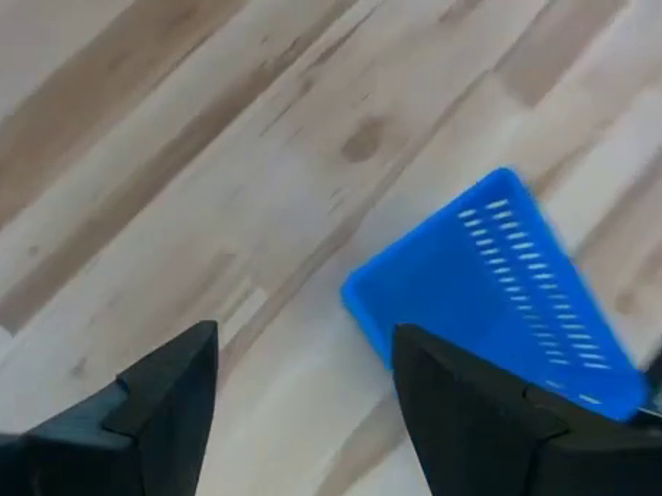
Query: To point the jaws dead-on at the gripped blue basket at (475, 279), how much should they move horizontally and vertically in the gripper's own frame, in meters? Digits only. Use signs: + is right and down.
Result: (+0.120, +0.056)
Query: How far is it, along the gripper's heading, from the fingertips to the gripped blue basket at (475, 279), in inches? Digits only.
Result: 7.2
